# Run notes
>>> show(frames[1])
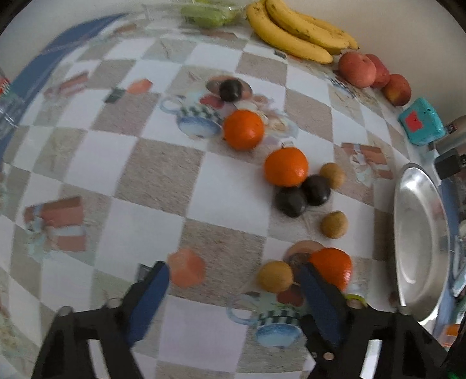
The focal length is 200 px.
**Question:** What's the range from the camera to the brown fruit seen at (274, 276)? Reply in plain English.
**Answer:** About 12.6 centimeters.

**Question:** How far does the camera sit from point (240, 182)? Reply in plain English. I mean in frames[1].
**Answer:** Depth: 16.7 centimeters.

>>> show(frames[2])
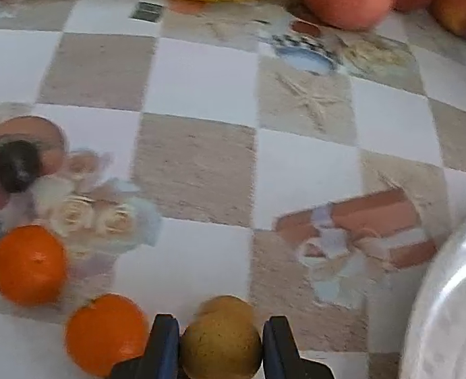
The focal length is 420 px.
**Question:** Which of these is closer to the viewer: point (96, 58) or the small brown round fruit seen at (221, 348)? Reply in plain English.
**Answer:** The nearer one is the small brown round fruit seen at (221, 348).

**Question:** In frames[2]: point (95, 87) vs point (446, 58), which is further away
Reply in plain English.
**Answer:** It would be point (446, 58).

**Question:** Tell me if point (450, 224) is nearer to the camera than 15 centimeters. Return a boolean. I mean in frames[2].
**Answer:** False

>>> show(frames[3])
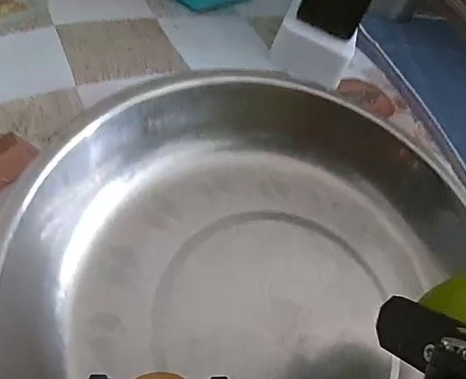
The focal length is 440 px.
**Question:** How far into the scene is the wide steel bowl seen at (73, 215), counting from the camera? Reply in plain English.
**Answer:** It's 16.0 centimeters away.

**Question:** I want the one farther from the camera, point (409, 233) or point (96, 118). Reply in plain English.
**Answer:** Point (409, 233), I'd say.

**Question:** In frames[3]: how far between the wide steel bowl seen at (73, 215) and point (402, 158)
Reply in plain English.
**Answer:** The distance is about 16.4 centimeters.

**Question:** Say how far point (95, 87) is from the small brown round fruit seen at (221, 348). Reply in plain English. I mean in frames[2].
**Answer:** My estimate is 18.2 centimeters.

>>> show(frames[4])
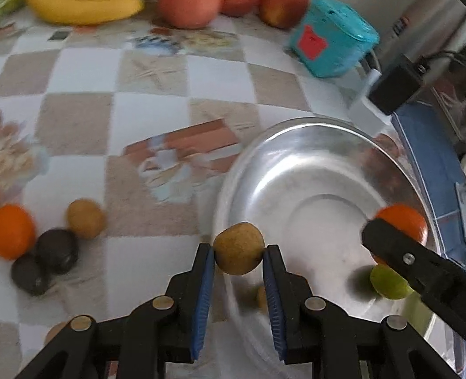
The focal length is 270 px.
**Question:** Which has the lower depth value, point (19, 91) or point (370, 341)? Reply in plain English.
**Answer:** Should be point (370, 341).

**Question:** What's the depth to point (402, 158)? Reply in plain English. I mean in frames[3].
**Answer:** About 21.9 centimeters from the camera.

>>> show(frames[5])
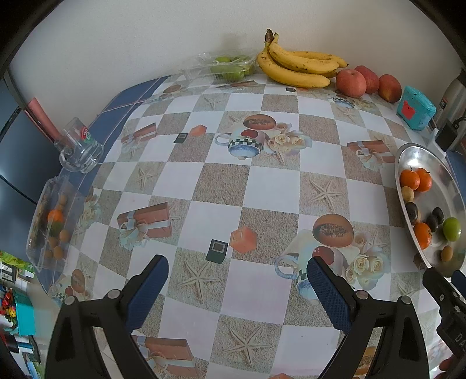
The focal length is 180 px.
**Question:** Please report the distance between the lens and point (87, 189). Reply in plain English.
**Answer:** It's 27.9 centimeters away.

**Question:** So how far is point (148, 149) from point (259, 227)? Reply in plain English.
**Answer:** I get 23.9 centimeters.

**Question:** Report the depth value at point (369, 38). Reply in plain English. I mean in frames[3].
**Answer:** Looks like 34.6 centimeters.

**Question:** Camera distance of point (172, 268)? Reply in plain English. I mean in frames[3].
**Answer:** Close to 17.4 centimeters.

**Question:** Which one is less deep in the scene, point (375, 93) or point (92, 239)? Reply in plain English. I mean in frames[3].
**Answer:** Point (92, 239) is the nearer one.

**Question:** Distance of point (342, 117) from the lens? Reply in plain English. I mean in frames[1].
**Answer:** I'd estimate 22.4 centimeters.

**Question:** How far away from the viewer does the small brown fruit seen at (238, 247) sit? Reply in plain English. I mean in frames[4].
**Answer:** It's 12.0 centimeters away.

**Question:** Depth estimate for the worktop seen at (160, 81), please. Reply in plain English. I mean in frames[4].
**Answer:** Estimated at 22.9 centimeters.

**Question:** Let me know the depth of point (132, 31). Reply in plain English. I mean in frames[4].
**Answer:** Around 24.9 centimeters.

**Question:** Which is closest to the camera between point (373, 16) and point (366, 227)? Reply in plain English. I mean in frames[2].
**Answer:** point (366, 227)

